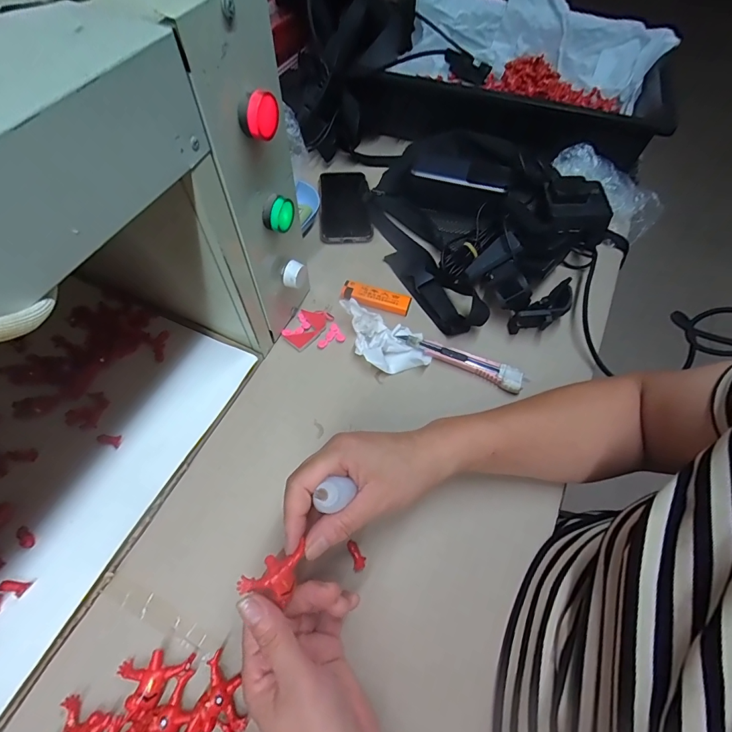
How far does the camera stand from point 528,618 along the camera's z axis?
301 millimetres

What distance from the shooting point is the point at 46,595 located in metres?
0.295

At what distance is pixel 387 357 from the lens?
41.5 cm

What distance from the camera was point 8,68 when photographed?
0.537 ft

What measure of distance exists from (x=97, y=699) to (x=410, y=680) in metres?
0.222

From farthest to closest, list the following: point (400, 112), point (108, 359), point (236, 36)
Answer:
point (400, 112)
point (108, 359)
point (236, 36)

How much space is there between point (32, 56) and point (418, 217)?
1.385ft

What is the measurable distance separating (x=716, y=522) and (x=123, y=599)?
0.397 m

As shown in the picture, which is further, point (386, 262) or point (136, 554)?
point (386, 262)

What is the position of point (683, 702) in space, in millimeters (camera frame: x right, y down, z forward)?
(143, 152, 176)

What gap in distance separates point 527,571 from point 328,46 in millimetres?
697

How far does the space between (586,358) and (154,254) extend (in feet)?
1.444

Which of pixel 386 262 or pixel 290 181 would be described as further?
pixel 386 262

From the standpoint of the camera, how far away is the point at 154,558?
12.53 inches

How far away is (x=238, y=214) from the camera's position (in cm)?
28.9

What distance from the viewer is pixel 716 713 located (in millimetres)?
167

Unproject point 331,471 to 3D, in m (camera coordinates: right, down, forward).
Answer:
(-0.024, 0.073, 0.270)

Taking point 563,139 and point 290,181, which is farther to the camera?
point 563,139

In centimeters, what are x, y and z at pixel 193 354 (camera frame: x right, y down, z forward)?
(-17.9, -1.2, 40.5)

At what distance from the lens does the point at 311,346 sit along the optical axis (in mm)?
429

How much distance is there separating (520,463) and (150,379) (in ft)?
1.164

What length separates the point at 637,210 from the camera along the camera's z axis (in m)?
0.528

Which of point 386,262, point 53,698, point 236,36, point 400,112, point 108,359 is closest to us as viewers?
point 236,36
